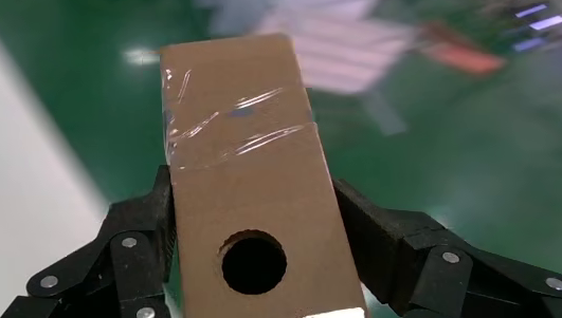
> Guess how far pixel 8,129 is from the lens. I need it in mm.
About 730 millimetres
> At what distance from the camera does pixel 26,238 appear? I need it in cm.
About 62 centimetres
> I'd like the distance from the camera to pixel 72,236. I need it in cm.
About 65 centimetres
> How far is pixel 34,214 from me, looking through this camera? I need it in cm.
About 65 centimetres
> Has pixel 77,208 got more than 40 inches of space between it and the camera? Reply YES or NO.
NO
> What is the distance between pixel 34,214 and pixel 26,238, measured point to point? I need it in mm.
About 42 millimetres
